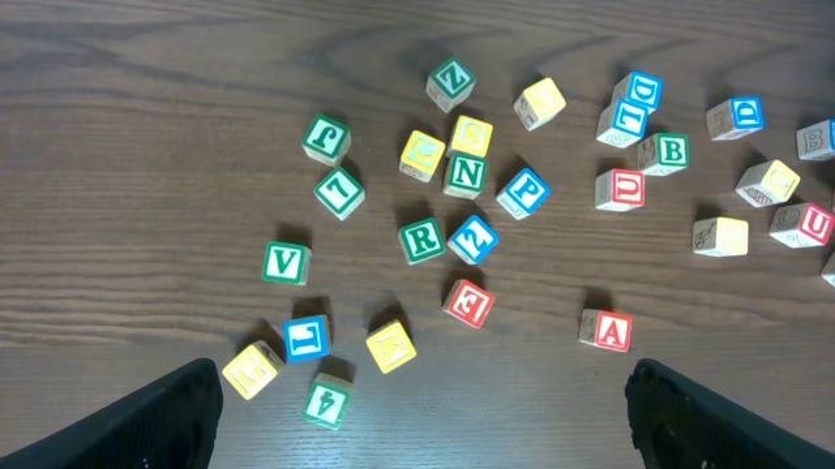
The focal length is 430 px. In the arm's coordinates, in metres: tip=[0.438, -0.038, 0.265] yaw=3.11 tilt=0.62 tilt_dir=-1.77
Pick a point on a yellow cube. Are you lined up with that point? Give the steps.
Yellow cube: pixel (389, 344)
Going straight down, the gripper lands at: (382, 325)
Gap right in the picture: about 0.005 m
Gap up in the picture: about -0.014 m
Picture right, in the arm's axes = (cos(yaw), sin(yaw)) = (cos(3.11), sin(3.11)) = (-1.000, 0.032)
Picture up, in the arm's axes = (-sin(yaw), cos(yaw)) = (-0.032, -1.000)
Move = gap right * picture right + gap up * picture up = 0.005 * (-1.000, 0.032) + (-0.014) * (-0.032, -1.000) = (-0.005, 0.014) m
Goal = tip + move = (0.438, -0.038) + (-0.005, 0.014) = (0.433, -0.024) m
Distance to move = sqrt((-0.005)^2 + 0.014^2) = 0.015 m
Lined up (within 0.02 m)? 0.015 < 0.02, so yes
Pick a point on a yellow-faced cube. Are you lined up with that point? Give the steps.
Yellow-faced cube: pixel (474, 130)
Going straight down, the gripper lands at: (382, 325)
Gap right in the picture: about 0.074 m
Gap up in the picture: about 0.162 m
Picture right, in the arm's axes = (cos(yaw), sin(yaw)) = (cos(3.11), sin(3.11)) = (-1.000, 0.032)
Picture up, in the arm's axes = (-sin(yaw), cos(yaw)) = (-0.032, -1.000)
Move = gap right * picture right + gap up * picture up = 0.074 * (-1.000, 0.032) + 0.162 * (-0.032, -1.000) = (-0.079, -0.160) m
Goal = tip + move = (0.438, -0.038) + (-0.079, -0.160) = (0.359, -0.198) m
Distance to move = sqrt((-0.079)^2 + (-0.160)^2) = 0.178 m
Lined up (within 0.02 m)? 0.178 >= 0.02, so no
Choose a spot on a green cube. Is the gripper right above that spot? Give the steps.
Green cube: pixel (326, 142)
Going straight down, the gripper lands at: (382, 325)
Gap right in the picture: about -0.049 m
Gap up in the picture: about 0.147 m
Picture right, in the arm's axes = (cos(yaw), sin(yaw)) = (cos(3.11), sin(3.11)) = (-1.000, 0.032)
Picture up, in the arm's axes = (-sin(yaw), cos(yaw)) = (-0.032, -1.000)
Move = gap right * picture right + gap up * picture up = -0.049 * (-1.000, 0.032) + 0.147 * (-0.032, -1.000) = (0.044, -0.149) m
Goal = tip + move = (0.438, -0.038) + (0.044, -0.149) = (0.482, -0.187) m
Distance to move = sqrt(0.044^2 + (-0.149)^2) = 0.155 m
Lined up (within 0.02 m)? 0.155 >= 0.02, so no
